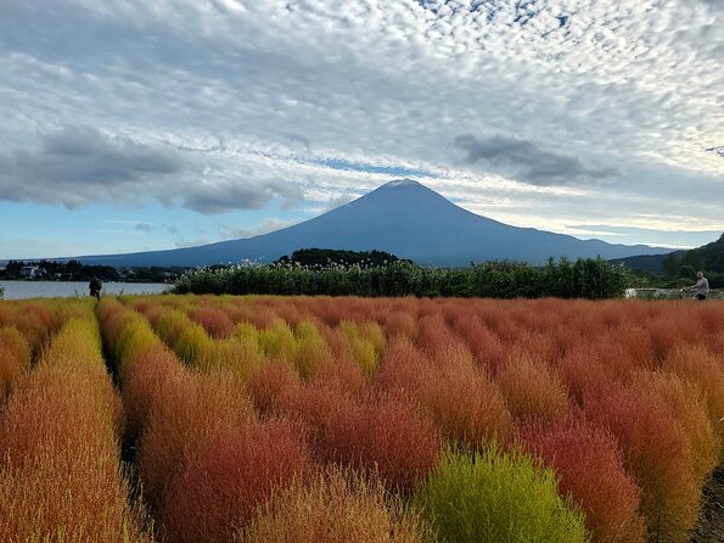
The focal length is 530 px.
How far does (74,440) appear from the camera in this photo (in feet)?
10.7

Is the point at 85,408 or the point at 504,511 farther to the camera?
the point at 85,408

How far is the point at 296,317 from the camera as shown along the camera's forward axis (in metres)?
11.0

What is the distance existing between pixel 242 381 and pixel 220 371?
232 millimetres

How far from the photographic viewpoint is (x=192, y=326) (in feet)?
29.0

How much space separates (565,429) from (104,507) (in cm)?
309

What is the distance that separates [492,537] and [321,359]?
3.97 metres

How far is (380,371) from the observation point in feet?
19.1

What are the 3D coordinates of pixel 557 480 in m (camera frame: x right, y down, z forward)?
(1.04, 1.11, 2.88)

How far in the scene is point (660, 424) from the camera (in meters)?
3.94

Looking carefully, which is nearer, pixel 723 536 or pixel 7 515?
pixel 7 515

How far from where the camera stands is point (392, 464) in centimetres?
331

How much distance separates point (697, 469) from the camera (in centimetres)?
457

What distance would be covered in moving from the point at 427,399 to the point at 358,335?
4.33 metres

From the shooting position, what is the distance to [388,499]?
275 centimetres

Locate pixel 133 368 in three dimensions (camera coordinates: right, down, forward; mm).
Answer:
(-2674, 1132, 6157)

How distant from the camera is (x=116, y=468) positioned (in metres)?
2.81

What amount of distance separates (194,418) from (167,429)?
0.20 metres

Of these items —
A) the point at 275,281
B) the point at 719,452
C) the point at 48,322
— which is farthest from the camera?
the point at 275,281

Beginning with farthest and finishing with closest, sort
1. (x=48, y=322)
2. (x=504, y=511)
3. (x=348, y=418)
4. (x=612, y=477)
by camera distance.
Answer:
(x=48, y=322) > (x=348, y=418) > (x=612, y=477) > (x=504, y=511)

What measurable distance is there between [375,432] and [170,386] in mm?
2009

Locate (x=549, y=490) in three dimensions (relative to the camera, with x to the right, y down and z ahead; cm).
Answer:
(90, 106, 261)
